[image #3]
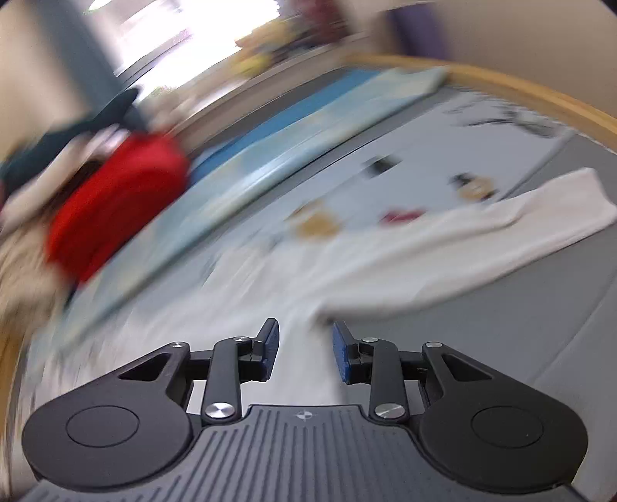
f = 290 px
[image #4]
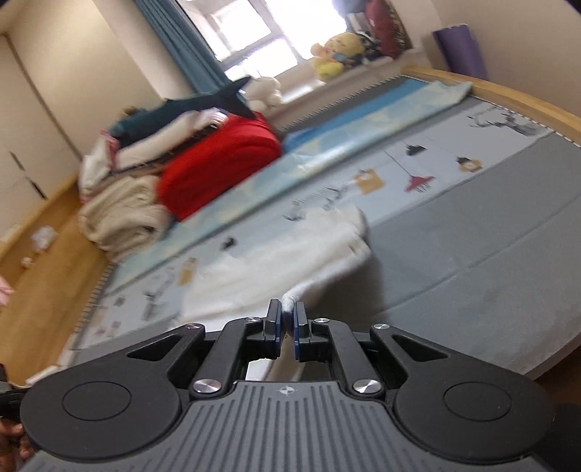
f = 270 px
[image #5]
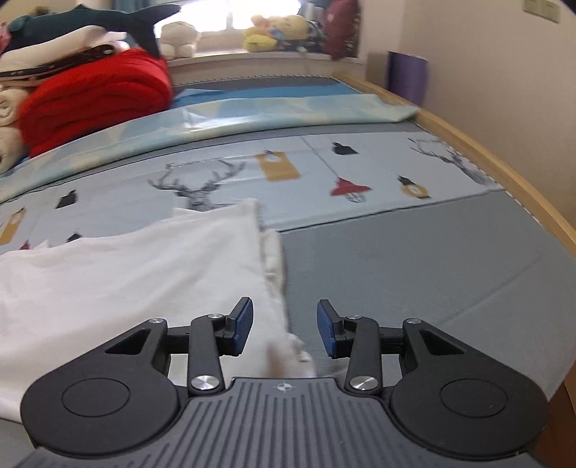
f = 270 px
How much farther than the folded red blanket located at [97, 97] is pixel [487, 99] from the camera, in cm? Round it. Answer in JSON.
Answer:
{"value_cm": 16}
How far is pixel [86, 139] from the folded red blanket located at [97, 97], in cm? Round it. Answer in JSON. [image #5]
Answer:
{"value_cm": 14}
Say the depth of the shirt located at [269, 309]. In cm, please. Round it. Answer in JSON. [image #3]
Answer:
{"value_cm": 40}
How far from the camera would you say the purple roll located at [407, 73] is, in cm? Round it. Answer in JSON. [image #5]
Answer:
{"value_cm": 102}
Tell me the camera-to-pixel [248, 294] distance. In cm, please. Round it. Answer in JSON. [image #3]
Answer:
{"value_cm": 43}
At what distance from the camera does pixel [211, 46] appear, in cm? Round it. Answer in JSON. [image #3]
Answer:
{"value_cm": 157}
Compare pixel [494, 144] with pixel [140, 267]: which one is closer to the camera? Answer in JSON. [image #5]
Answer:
{"value": "pixel [140, 267]"}
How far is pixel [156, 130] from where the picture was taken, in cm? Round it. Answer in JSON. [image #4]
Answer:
{"value_cm": 116}
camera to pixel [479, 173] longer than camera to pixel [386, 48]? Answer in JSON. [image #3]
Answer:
{"value": false}
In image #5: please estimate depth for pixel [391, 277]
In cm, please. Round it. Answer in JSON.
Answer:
{"value_cm": 31}
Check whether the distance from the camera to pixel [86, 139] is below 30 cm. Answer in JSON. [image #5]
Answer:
{"value": false}
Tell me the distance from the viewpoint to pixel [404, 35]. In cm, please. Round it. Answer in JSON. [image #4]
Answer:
{"value_cm": 108}
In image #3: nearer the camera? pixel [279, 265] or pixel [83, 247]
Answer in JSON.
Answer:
{"value": "pixel [279, 265]"}
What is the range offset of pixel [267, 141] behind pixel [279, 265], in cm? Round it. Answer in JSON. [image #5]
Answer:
{"value_cm": 28}
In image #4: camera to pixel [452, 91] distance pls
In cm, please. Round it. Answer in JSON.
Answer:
{"value_cm": 77}
